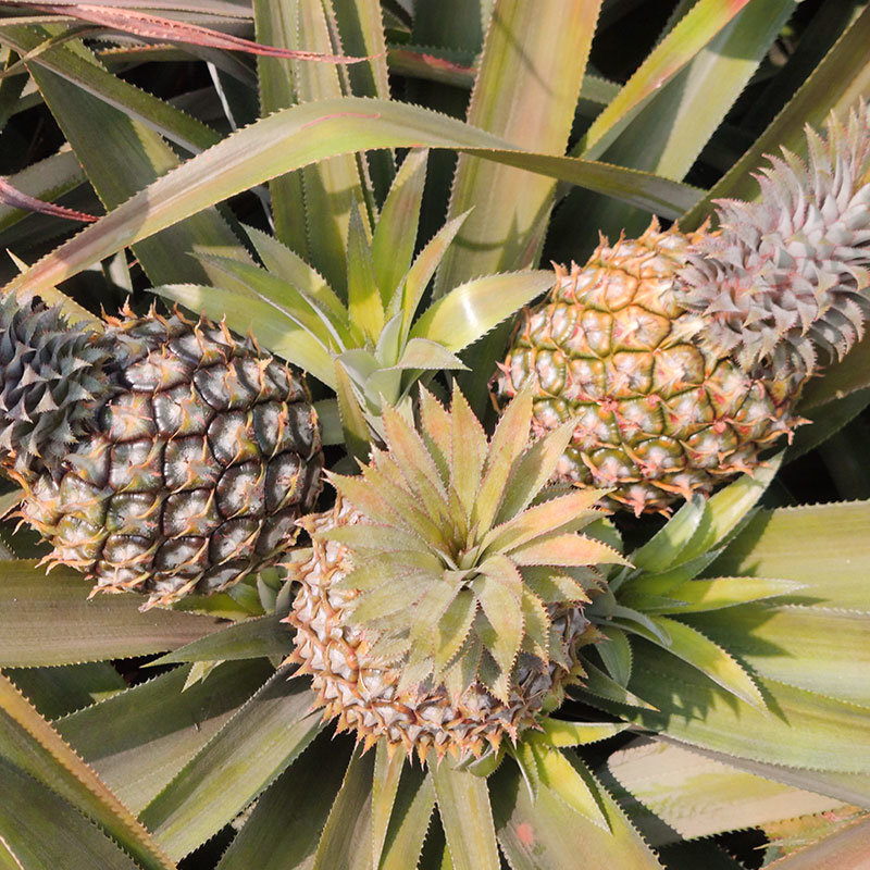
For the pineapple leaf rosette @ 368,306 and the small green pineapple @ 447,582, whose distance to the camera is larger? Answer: pineapple leaf rosette
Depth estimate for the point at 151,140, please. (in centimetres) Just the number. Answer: 56.6
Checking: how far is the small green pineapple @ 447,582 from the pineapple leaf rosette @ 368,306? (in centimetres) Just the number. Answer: 14.6
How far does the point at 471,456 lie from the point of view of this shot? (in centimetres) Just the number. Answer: 45.5
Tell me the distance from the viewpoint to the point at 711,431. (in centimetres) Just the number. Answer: 53.3
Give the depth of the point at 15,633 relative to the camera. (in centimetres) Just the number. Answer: 51.8
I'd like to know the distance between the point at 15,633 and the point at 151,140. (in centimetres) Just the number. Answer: 23.3
